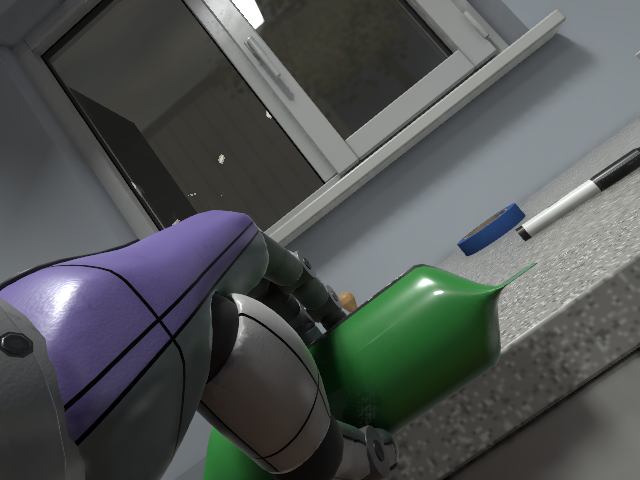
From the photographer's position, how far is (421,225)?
829mm

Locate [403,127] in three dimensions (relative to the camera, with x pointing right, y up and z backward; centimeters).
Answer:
(20.6, 27.7, -93.2)

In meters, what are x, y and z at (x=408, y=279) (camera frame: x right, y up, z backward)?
(0.037, -0.017, -0.160)

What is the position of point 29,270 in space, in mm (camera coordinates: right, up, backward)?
(-53, -6, -70)

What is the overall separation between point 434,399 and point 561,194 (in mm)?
520

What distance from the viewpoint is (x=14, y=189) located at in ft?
3.291

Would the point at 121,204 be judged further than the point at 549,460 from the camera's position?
Yes

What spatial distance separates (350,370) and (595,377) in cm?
15.5

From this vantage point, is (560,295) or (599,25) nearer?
(560,295)

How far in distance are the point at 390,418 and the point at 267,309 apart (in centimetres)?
8.6

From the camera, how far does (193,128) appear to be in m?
2.853

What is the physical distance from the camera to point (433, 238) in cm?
82.4

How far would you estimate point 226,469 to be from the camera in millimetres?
164

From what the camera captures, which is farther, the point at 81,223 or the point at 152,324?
the point at 81,223

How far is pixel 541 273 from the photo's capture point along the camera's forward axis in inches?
11.20

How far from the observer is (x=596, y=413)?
0.208 metres

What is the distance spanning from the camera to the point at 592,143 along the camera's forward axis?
0.783 meters

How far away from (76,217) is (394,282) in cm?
103.8

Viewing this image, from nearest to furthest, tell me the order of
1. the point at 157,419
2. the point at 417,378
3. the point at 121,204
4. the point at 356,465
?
the point at 157,419, the point at 356,465, the point at 417,378, the point at 121,204

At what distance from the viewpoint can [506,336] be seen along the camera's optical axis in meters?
0.223

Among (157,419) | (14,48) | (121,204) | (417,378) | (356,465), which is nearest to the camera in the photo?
(157,419)

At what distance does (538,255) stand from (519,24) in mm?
736

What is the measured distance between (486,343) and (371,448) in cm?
5.7
